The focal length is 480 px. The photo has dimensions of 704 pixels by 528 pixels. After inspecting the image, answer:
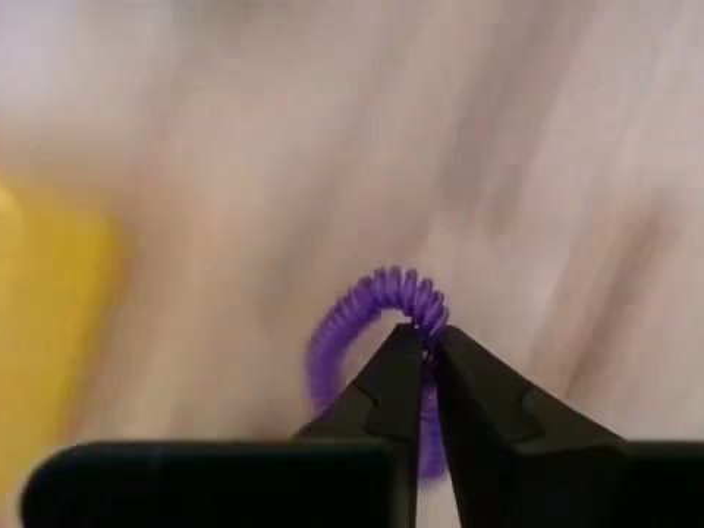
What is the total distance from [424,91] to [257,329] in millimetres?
89

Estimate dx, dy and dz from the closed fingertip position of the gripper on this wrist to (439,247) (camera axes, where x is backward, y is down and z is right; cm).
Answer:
(-3.1, -2.5, 0.8)

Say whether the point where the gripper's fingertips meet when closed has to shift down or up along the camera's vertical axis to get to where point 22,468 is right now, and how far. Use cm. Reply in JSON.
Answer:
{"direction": "down", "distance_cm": 5.1}

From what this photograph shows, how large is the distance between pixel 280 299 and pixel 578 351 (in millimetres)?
90

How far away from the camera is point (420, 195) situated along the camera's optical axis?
140 millimetres

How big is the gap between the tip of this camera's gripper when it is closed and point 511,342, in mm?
39

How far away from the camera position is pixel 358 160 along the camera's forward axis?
0.14 m

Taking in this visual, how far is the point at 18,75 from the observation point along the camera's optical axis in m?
0.17

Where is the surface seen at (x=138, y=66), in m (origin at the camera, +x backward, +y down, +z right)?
(-0.160, -0.064, -0.069)

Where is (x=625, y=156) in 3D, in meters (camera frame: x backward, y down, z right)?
(-0.128, -0.030, 0.077)

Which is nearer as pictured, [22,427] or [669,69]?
[669,69]

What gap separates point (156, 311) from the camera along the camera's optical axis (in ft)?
0.52

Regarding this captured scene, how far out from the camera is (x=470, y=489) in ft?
0.24

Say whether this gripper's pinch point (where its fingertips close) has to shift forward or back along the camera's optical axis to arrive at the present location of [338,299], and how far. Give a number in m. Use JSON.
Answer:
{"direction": "forward", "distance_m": 0.038}

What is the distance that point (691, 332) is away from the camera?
12.4 cm

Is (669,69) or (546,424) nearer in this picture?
(546,424)

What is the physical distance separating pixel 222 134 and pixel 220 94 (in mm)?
13

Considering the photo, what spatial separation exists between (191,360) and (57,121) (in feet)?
0.30

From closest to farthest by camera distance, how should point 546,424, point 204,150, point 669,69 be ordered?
1. point 546,424
2. point 669,69
3. point 204,150

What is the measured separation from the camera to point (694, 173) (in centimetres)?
12.4

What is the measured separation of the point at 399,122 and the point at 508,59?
3.6 centimetres

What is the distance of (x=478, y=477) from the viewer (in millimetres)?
68

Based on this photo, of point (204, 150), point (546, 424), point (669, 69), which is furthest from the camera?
point (204, 150)

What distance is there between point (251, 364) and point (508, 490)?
10.8cm

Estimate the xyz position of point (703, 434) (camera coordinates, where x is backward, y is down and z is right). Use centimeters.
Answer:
(-12.4, 4.8, 9.8)

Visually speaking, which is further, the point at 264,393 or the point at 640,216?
the point at 264,393

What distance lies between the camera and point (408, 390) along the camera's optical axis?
0.240 ft
